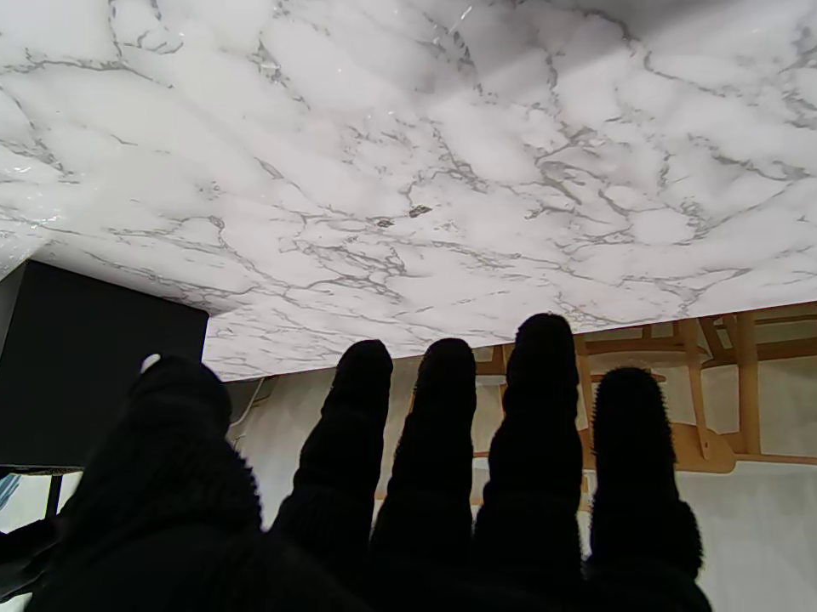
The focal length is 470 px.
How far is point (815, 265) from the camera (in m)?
0.306
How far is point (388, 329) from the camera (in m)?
0.483
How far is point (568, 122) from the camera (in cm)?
19.0
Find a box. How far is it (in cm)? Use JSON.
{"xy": [68, 365], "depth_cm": 35.4}
